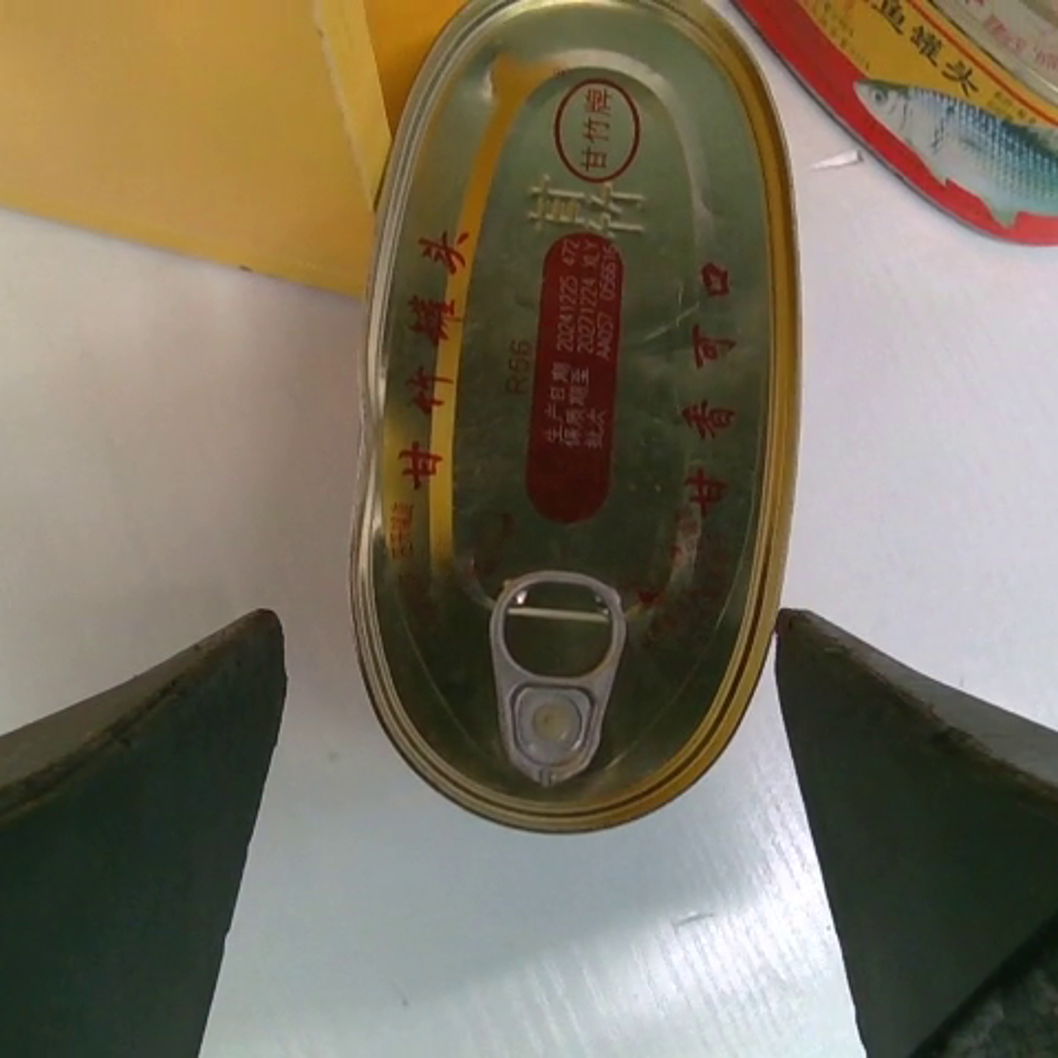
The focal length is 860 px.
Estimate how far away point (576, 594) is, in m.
0.14
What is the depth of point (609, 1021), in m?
0.17
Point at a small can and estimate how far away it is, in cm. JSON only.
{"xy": [1034, 115], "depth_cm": 15.9}
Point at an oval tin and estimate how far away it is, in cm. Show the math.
Pixel: (580, 395)
Endpoints: (365, 400), (796, 427)
Span in pixels = sqrt((796 - 365)^2 + (427 - 400)^2) = 432 px
True span ≈ 7.1 cm
Distance from the camera = focal length * true span / span in pixels = 860 * 7.1 / 432 = 14.1 cm
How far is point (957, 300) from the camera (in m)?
0.19
